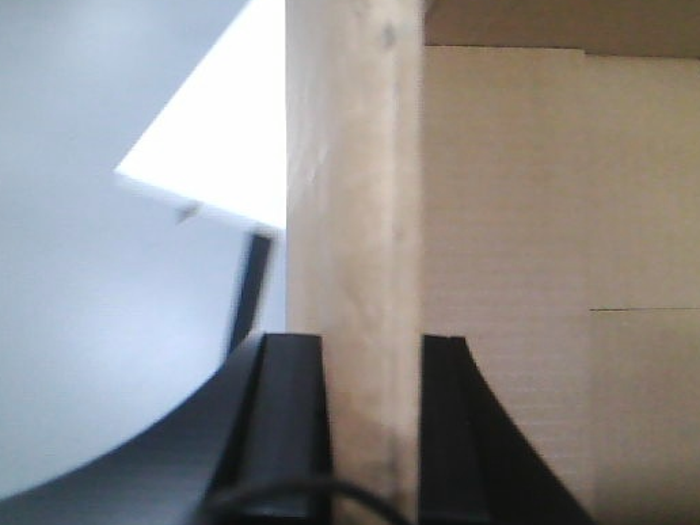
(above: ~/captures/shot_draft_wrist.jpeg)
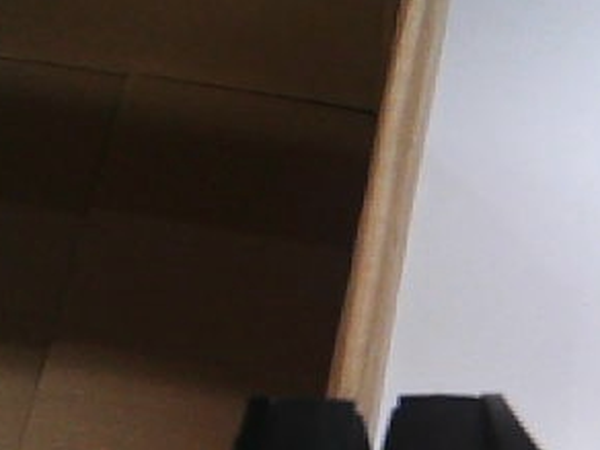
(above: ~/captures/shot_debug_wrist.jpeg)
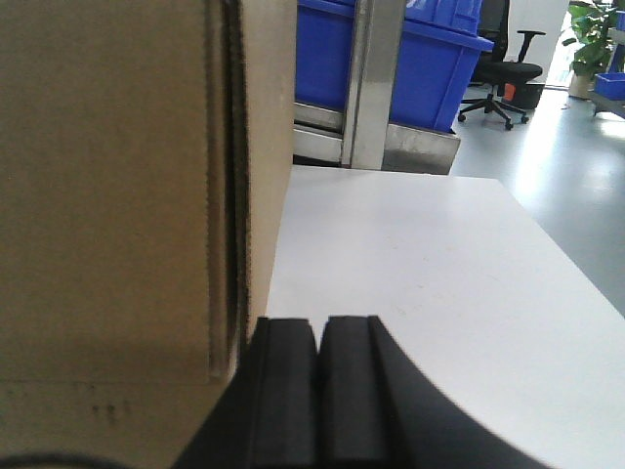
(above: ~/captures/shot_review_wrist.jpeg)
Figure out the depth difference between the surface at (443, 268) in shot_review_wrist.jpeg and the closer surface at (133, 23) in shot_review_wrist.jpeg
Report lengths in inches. 15.1 in
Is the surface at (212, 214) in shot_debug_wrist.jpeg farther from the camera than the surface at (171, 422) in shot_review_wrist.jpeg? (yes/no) Yes
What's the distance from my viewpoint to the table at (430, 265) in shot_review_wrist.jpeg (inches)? 20.0 in
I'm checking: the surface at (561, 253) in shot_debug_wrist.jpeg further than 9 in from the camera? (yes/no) Yes
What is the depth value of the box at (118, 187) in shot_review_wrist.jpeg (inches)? 5.3 in
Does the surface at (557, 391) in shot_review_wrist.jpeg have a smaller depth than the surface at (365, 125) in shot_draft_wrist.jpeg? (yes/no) No
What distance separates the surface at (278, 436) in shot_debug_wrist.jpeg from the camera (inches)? 4.2 in
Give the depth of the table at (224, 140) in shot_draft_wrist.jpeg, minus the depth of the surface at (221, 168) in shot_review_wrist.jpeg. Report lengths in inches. 22.8 in
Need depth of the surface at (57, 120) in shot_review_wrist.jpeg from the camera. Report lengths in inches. 5.0 in
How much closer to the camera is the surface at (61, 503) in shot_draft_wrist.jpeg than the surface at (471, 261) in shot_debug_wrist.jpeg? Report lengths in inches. 16.7 in
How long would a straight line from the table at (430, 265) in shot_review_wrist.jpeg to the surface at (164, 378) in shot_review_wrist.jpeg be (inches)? 14.9 in
